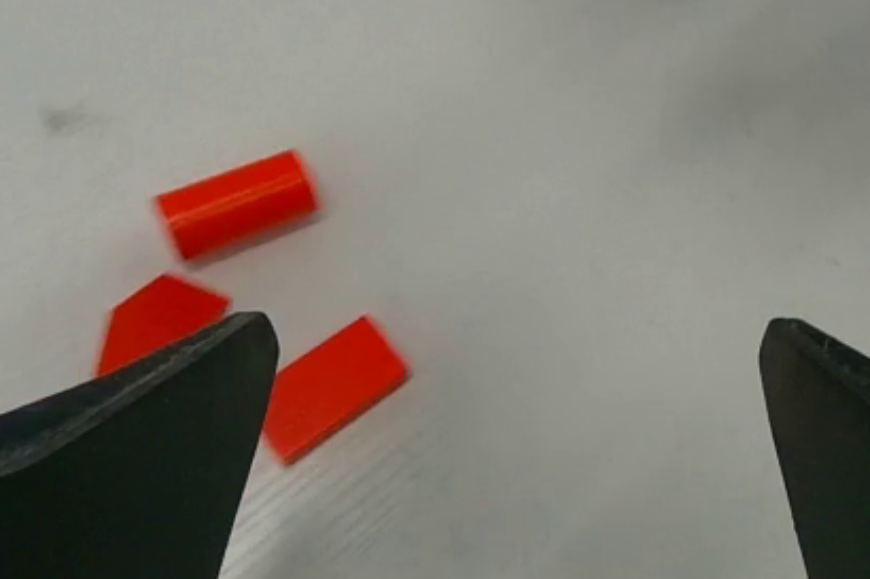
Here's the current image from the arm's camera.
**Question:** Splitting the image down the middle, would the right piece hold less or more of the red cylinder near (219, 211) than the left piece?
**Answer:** Less

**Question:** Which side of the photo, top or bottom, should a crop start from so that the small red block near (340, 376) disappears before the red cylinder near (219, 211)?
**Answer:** Bottom

